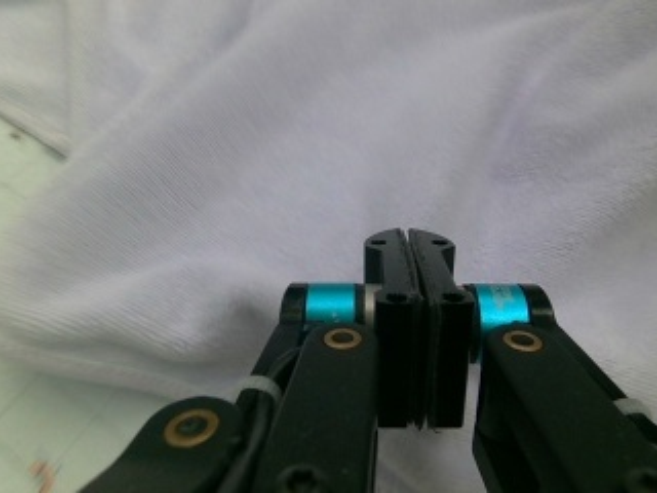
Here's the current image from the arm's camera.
What is the distance between the camera and the surface at (571, 58) in m?
Answer:
Close to 0.188 meters.
How far from the camera would you say the cloth at (440, 124) is in m?
Answer:
About 0.185 meters.
What's the distance from my viewpoint to the surface at (465, 142) in m?
Answer:
Around 0.179 meters.
Is the camera closer to the surface at (374, 339) than to the surface at (565, 128)?
Answer:
Yes
Checking: how far is the surface at (257, 290) from my camera right now in m?
Answer:
Looks like 0.140 meters.
is the surface at (56, 196) further away than 0.11 meters from cam
Answer:
Yes
Say the depth of the surface at (571, 288). Report lengths in m.
Answer:
About 0.150 meters from the camera.
Estimate the real-world distance between the surface at (465, 142) and the cloth at (440, 124). Report lengths in m.
Answer:
Straight line: 0.014 meters.
